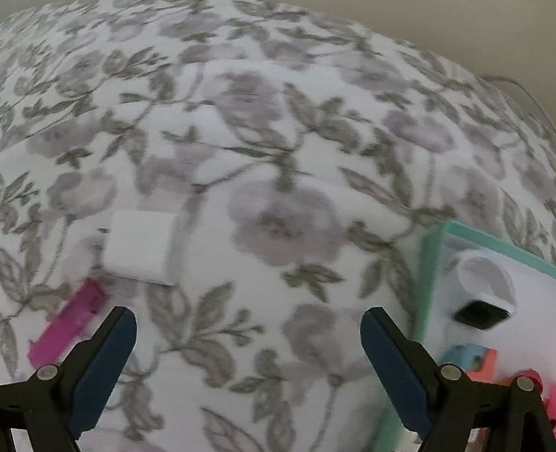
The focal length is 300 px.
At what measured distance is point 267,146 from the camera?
21.5cm

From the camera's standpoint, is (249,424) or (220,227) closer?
(249,424)

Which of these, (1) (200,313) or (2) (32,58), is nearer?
(1) (200,313)

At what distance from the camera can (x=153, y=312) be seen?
0.551 ft

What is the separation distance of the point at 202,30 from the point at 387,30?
233 millimetres

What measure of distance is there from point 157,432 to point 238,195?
0.16m

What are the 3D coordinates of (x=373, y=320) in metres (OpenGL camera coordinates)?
(0.036, -0.035, -0.104)

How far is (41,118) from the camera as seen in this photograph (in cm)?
22.3

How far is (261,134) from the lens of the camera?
0.716ft

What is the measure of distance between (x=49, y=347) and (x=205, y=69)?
25.8 cm

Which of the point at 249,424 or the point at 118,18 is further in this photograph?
the point at 118,18

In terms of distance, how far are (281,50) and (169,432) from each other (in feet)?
1.08

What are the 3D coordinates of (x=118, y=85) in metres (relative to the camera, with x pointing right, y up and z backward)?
(-0.151, 0.137, -0.238)

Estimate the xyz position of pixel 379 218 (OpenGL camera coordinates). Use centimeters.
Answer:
(6.7, 0.5, -19.2)

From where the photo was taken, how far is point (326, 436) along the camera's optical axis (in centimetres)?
14.7

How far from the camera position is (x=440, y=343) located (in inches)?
6.62

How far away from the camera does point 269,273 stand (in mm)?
183

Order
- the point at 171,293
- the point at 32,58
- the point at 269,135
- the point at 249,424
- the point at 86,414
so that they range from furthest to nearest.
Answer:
the point at 32,58 > the point at 269,135 > the point at 171,293 > the point at 249,424 > the point at 86,414

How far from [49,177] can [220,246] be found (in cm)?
16.6

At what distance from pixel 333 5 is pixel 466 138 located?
23.5 centimetres

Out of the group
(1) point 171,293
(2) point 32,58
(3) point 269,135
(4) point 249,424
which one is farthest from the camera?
(2) point 32,58

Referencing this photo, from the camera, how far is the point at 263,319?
0.17 meters

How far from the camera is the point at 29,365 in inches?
5.58
